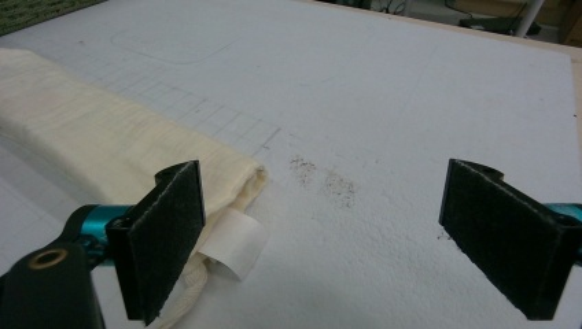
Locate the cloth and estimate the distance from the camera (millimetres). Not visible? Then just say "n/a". (x=103, y=137), 196 millimetres
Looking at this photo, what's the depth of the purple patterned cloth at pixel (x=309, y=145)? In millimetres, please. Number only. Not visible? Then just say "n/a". n/a
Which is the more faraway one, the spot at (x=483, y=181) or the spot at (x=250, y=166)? spot at (x=250, y=166)
